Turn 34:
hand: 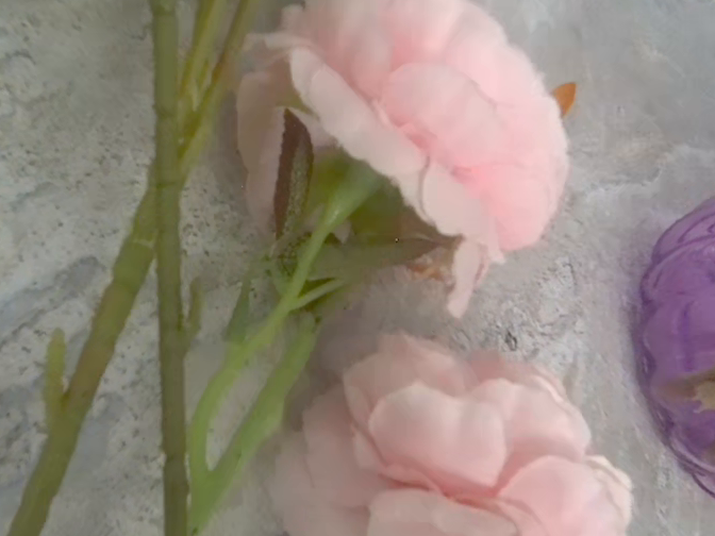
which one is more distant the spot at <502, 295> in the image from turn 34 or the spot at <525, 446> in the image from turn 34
The spot at <502, 295> in the image from turn 34.
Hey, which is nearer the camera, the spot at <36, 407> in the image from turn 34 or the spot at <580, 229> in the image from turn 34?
The spot at <36, 407> in the image from turn 34 is nearer the lens.
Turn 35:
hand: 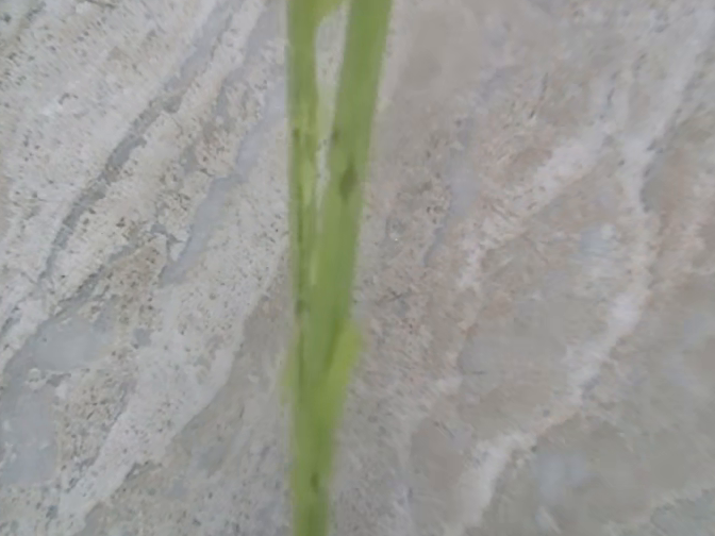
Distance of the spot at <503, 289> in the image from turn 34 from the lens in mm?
It's 218 mm away.
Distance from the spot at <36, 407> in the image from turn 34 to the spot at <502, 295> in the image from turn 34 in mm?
roughly 135 mm
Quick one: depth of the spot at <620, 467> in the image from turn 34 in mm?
235 mm from the camera.
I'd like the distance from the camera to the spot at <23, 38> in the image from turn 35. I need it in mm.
It's about 186 mm away.
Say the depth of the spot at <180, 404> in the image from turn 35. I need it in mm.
Roughly 166 mm from the viewpoint.
